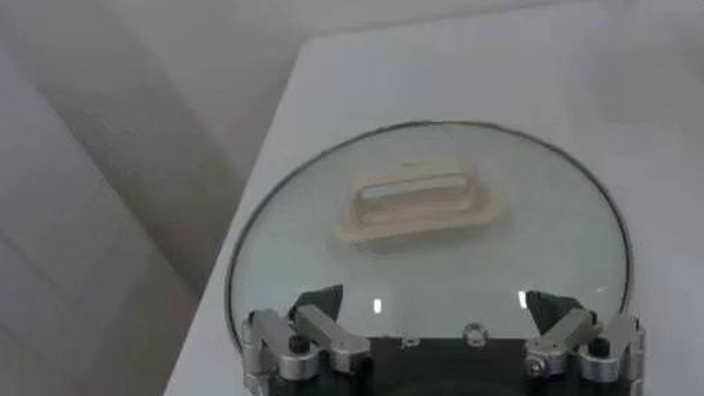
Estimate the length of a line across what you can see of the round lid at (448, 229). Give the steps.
Real size ≈ 27.9 cm
Endpoints: (242, 232), (622, 228)
Size in pixels = √((622 - 242)² + (232 - 228)²) = 380 px
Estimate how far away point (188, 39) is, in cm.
64.0
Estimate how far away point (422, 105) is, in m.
0.47
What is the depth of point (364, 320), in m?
0.29
